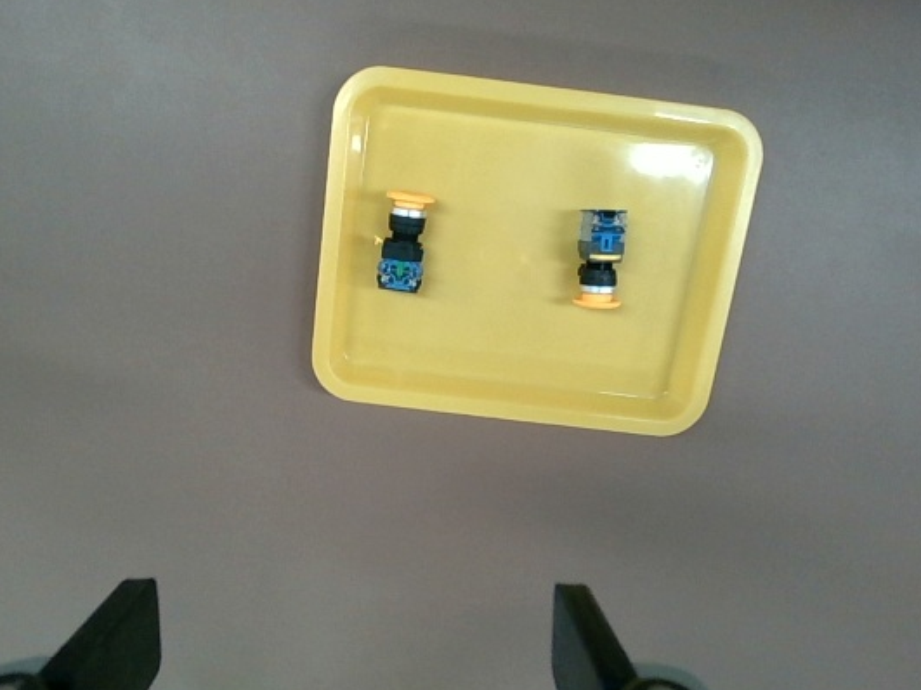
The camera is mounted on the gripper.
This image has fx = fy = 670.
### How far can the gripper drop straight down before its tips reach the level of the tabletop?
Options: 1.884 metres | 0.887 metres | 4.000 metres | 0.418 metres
0.418 metres

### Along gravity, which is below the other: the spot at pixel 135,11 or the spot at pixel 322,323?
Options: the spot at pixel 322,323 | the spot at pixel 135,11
the spot at pixel 135,11

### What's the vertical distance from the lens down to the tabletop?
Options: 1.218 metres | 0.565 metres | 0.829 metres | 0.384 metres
0.565 metres

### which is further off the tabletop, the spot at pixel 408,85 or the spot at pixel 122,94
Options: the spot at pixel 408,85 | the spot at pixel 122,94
the spot at pixel 408,85

